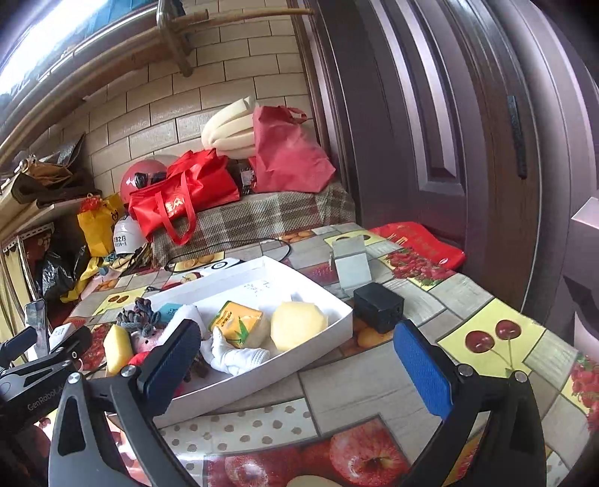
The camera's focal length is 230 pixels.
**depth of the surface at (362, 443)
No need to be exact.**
Estimated at 13 cm.

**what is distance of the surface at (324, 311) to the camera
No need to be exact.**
I'd say 28 cm.

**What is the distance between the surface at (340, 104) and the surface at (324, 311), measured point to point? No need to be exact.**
~74 cm

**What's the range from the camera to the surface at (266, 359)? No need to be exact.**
Depth: 21 cm.

